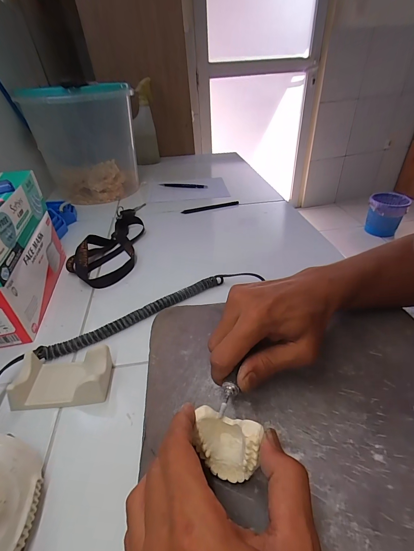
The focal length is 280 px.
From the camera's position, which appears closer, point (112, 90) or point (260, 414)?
point (260, 414)

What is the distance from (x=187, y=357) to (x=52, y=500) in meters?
0.158

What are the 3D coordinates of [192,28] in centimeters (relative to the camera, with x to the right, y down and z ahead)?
(-9.0, -157.3, 176.1)

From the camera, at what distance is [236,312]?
25.6cm

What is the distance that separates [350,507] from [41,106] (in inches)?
29.36

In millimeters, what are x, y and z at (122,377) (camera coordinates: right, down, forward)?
(-89, 108, 292)

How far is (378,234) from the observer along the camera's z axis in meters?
1.978

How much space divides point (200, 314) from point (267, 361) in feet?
0.437

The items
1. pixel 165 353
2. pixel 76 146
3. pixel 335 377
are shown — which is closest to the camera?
pixel 335 377

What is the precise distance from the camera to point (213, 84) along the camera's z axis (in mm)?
1921

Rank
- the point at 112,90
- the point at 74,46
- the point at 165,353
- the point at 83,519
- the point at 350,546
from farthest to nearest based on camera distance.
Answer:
1. the point at 74,46
2. the point at 112,90
3. the point at 165,353
4. the point at 83,519
5. the point at 350,546

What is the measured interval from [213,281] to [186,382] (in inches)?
6.24

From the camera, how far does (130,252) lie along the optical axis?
47.5 cm

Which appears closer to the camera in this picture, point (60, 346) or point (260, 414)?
point (260, 414)

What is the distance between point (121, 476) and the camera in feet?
0.727

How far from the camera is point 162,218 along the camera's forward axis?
0.614 metres

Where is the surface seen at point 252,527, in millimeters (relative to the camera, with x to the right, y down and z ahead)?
(32, 175, 193)

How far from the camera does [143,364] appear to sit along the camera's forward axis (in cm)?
30.5

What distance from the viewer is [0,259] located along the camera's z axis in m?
0.286

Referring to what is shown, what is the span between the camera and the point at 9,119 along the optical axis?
2.017ft

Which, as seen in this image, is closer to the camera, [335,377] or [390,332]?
[335,377]

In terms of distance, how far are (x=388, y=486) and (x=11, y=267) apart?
39.9cm

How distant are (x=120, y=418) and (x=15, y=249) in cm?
22.4
